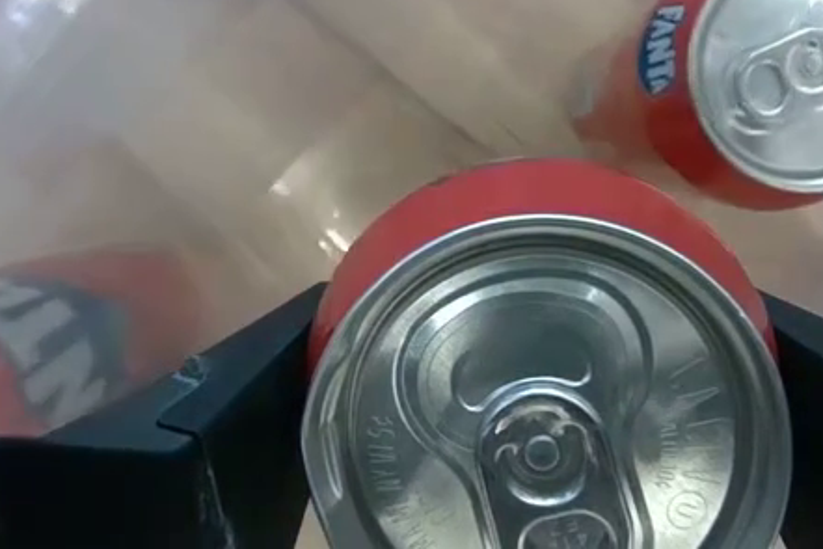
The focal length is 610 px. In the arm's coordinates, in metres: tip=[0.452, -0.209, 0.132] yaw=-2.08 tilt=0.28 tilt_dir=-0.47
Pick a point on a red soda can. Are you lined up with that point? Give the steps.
Red soda can: pixel (537, 382)
Where the gripper would land: (535, 316)
Error right in the picture: about -0.004 m
Error up in the picture: about 0.000 m
Picture right, in the arm's axes = (cos(yaw), sin(yaw)) = (cos(-2.08), sin(-2.08)) = (-0.487, -0.873)
Picture up, in the arm's axes = (-sin(yaw), cos(yaw)) = (0.873, -0.487)
Move = error right * picture right + error up * picture up = -0.004 * (-0.487, -0.873) + 0.000 * (0.873, -0.487) = (0.002, 0.003) m
Goal = tip + move = (0.452, -0.209) + (0.002, 0.003) = (0.454, -0.206) m
Length of the move = sqrt(0.002^2 + 0.003^2) = 0.004 m
Lined up (within 0.02 m)? 0.004 < 0.02, so yes
